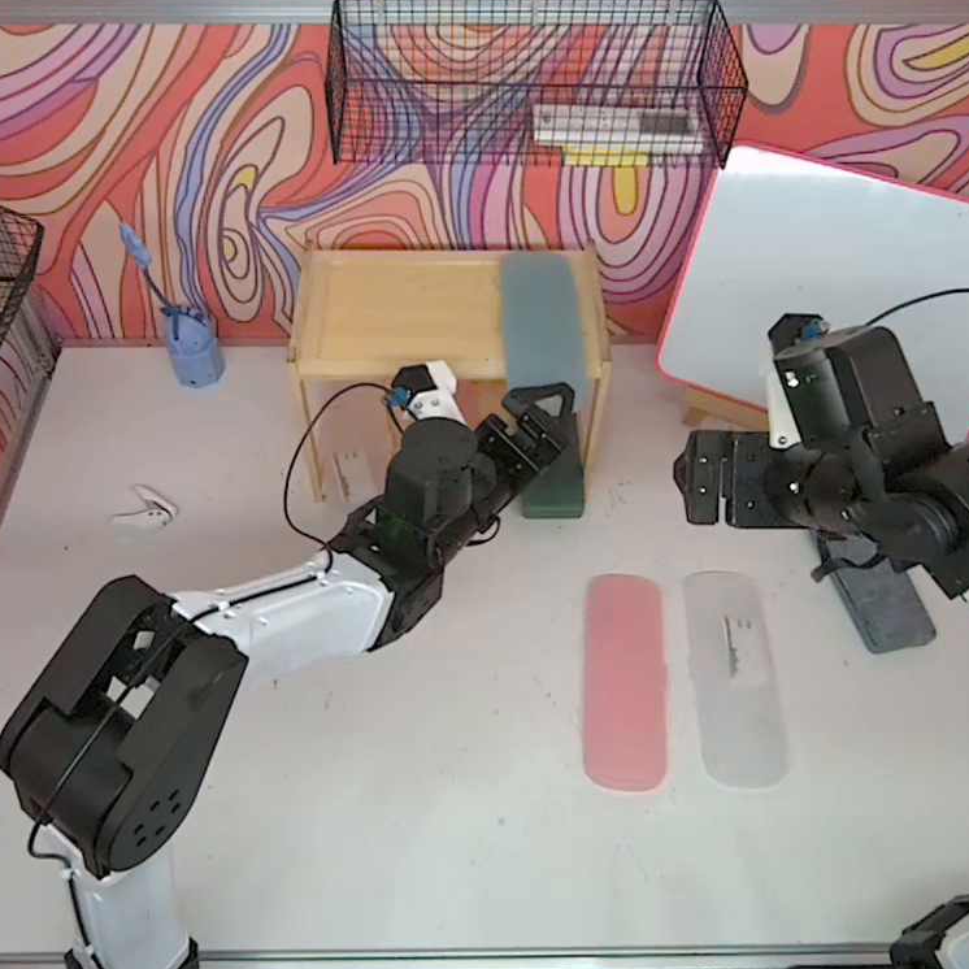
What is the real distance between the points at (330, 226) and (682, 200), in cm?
41.7
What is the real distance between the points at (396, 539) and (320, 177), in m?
0.534
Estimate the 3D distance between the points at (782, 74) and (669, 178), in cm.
16.1
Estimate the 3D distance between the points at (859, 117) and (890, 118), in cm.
3.3
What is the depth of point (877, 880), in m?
0.835
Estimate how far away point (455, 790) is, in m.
0.875
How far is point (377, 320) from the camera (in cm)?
95.7
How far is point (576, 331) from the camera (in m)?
0.941
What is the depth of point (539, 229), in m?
1.146
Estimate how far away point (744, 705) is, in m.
0.924
